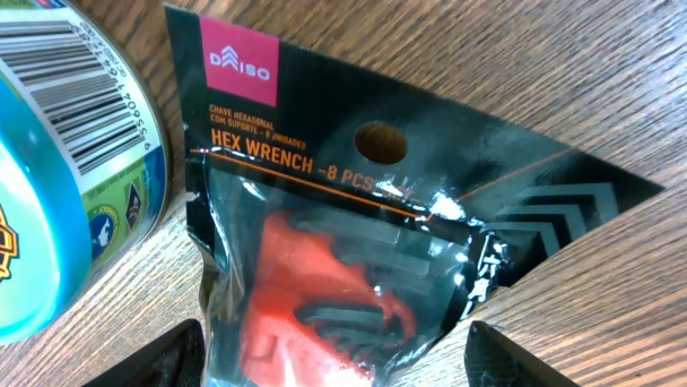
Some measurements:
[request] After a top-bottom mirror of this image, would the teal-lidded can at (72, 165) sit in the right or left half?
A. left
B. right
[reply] A. left
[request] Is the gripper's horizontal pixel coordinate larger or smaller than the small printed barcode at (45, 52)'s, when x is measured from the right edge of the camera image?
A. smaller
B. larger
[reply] A. smaller
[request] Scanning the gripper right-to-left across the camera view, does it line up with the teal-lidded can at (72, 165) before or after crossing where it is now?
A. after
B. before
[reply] A. after
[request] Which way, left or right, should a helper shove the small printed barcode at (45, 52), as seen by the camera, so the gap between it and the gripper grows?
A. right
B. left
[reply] B. left
